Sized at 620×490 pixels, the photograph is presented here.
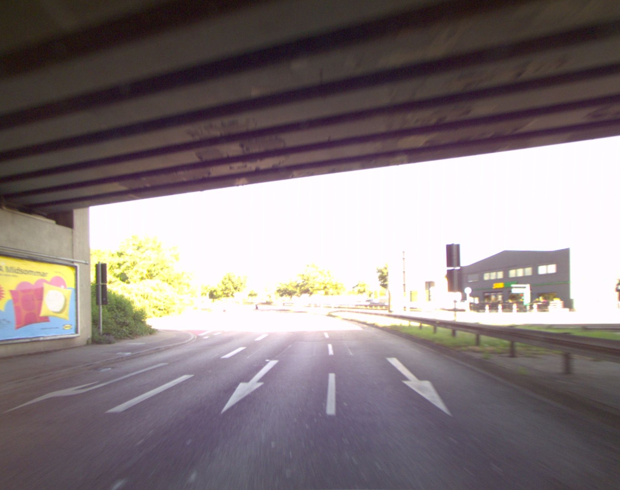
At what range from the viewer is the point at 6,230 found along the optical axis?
1071 centimetres

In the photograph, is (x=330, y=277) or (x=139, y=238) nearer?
(x=330, y=277)

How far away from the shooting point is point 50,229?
12344 mm

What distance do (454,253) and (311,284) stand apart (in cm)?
5366

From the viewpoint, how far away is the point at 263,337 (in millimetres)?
18329

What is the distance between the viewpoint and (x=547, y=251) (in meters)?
45.9

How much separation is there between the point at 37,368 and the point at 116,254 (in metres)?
62.7

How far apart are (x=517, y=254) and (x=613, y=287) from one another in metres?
10.6

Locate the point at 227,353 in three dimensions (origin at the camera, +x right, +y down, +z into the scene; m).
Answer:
(-3.09, 4.01, 12.73)

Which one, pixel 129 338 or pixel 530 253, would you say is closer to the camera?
pixel 129 338

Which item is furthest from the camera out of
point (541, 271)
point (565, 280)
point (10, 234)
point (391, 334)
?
point (541, 271)

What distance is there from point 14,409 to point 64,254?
8.33m

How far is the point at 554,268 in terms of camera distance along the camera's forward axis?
44.9m

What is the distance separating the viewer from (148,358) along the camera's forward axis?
11821mm

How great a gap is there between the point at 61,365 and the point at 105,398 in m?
4.40

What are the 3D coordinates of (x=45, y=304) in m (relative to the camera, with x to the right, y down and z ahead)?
(-8.91, 1.99, 11.47)

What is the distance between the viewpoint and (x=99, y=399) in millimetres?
6367

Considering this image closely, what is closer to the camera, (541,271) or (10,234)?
(10,234)

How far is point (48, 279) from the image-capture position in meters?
11.8

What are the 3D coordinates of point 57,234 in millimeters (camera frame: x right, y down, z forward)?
(-8990, -338, 12588)

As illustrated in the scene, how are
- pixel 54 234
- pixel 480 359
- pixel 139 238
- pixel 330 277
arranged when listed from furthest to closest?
pixel 139 238 > pixel 330 277 > pixel 54 234 > pixel 480 359

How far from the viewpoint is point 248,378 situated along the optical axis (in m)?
7.95

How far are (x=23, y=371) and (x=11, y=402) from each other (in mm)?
2786
